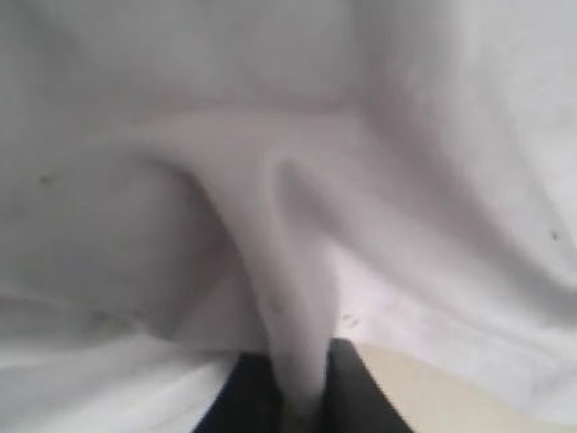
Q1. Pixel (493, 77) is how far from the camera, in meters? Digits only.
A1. 0.135

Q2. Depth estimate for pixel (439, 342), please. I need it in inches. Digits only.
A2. 5.9

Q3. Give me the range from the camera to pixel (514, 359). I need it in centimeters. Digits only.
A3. 15.2

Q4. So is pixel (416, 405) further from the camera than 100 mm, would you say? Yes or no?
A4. Yes

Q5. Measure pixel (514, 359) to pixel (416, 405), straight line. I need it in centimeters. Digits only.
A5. 2.5

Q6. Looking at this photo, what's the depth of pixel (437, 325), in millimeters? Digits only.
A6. 149

